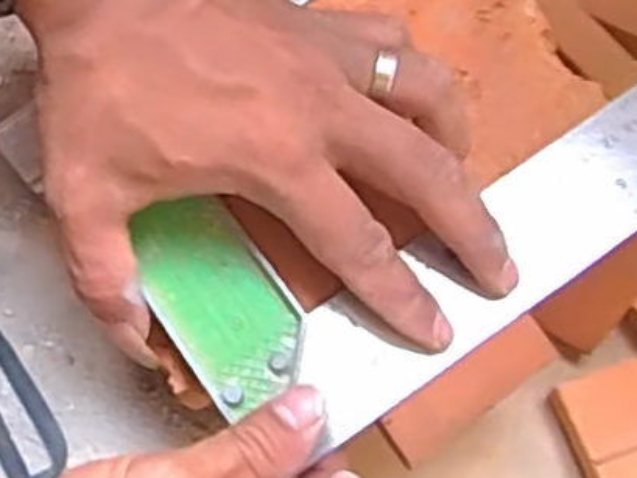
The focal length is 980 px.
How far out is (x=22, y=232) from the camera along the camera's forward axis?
40.3cm

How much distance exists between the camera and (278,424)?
293 mm

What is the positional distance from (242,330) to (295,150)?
0.07 metres

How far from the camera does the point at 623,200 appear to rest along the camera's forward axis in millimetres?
335

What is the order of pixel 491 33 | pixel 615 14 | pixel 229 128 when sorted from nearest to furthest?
pixel 229 128 → pixel 491 33 → pixel 615 14

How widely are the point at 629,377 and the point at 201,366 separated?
0.16 metres

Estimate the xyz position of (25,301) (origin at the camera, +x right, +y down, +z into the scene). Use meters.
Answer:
(-0.120, 0.025, 0.396)

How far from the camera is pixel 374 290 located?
0.30 m

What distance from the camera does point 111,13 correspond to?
28.4 cm

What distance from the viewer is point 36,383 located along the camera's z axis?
38.6cm

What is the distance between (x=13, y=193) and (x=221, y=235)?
0.411 ft

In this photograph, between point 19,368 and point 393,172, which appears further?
point 19,368

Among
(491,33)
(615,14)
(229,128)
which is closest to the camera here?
(229,128)

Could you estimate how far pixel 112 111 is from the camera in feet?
0.94

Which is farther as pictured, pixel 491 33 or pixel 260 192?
pixel 491 33

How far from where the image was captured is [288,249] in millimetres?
322

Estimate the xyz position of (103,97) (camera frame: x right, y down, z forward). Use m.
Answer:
(-0.064, -0.042, 0.287)

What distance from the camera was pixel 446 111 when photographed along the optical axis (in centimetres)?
31.3

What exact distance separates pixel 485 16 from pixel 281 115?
0.12 m

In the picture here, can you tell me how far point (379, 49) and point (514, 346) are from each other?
0.349ft

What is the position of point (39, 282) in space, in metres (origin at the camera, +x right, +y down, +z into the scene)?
(-0.115, 0.018, 0.398)

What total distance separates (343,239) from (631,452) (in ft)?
0.48

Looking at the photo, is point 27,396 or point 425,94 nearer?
point 425,94
